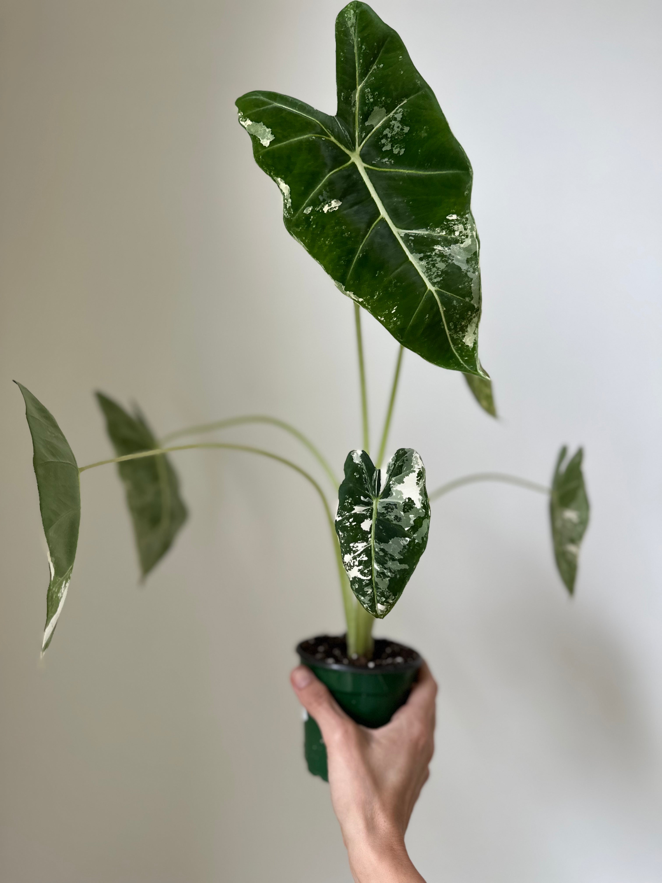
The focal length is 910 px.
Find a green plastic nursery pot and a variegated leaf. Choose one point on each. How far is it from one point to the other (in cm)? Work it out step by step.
Green plastic nursery pot: at (356, 691), depth: about 78.7 cm
Variegated leaf: at (381, 525), depth: about 62.9 cm
Offset across the image: about 15.7 cm
Depth offset = 78.7 - 62.9 = 15.8 cm
Straight-line distance = sqrt(offset across the image^2 + depth offset^2) = sqrt(15.7^2 + 15.8^2) = 22.3 cm
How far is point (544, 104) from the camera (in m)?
1.033
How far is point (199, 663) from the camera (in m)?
1.035
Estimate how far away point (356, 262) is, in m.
0.638
